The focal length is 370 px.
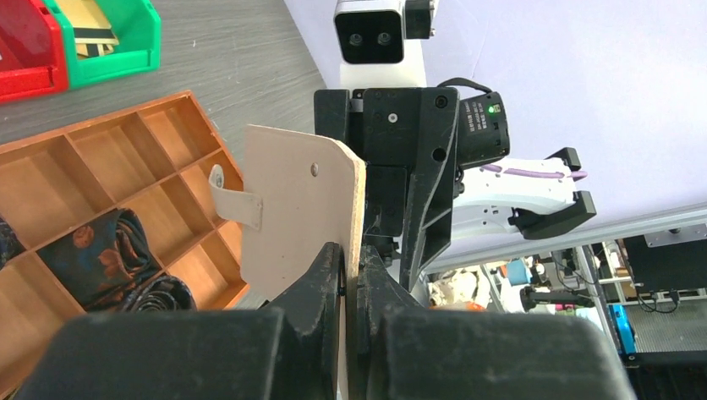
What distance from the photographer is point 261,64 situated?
703 mm

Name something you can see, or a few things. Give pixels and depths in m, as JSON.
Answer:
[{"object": "card holder", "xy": [302, 200], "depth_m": 0.160}]

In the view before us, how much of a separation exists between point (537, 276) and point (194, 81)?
1.33m

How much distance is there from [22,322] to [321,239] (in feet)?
1.13

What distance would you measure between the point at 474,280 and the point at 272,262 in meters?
0.97

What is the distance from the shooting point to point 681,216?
0.73 metres

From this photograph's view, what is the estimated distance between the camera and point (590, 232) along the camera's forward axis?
808mm

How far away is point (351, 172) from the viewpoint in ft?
0.40

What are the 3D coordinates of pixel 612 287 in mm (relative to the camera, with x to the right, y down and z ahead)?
(3254, 1094, 4550)

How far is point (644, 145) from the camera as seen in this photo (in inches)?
28.02

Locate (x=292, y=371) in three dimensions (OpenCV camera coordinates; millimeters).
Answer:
(-7, 20, 41)

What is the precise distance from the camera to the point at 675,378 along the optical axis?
401.1 centimetres

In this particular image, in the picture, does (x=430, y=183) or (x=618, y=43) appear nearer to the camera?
(x=430, y=183)

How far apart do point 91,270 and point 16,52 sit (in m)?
0.24

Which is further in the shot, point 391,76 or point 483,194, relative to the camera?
point 483,194

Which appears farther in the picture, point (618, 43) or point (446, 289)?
point (446, 289)

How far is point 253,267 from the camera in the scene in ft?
0.67

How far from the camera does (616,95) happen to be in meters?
0.69
